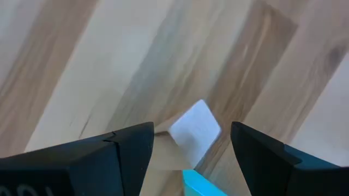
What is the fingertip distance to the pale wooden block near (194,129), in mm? I'd put it at 5 millimeters.
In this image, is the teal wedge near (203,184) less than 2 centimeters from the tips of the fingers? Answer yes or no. no
